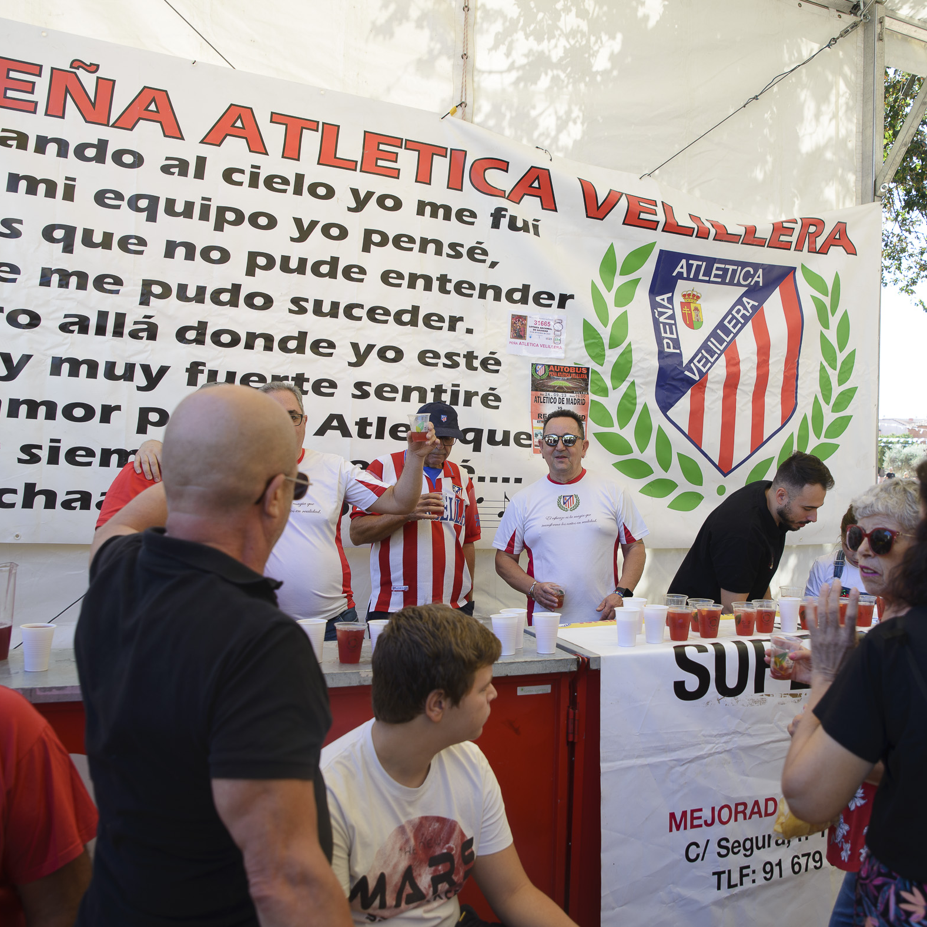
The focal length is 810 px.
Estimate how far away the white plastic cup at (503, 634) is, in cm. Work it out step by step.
Opposite edges: (504, 612), (504, 656)
Actual size ≈ 13.4 cm
Apparent size = 656 − 612 = 44 px
Depth = focal length × actual size ÷ apparent size = 810 × 13.4 ÷ 44 = 246.7 cm
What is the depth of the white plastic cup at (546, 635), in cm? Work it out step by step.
Opposite edges: (546, 611), (546, 654)
Actual size ≈ 13.4 cm
Apparent size = 654 − 611 = 43 px
Depth = focal length × actual size ÷ apparent size = 810 × 13.4 ÷ 43 = 252.4 cm
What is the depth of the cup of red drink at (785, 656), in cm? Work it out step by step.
Opposite edges: (785, 633), (785, 679)
Actual size ≈ 14.4 cm
Apparent size = 679 − 633 = 46 px
Depth = focal length × actual size ÷ apparent size = 810 × 14.4 ÷ 46 = 253.6 cm
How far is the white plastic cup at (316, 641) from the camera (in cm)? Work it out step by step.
Opposite edges: (300, 618), (322, 662)
Actual size ≈ 13.3 cm
Apparent size = √((322 − 300)² + (662 − 618)²) = 49 px
Depth = focal length × actual size ÷ apparent size = 810 × 13.3 ÷ 49 = 219.9 cm
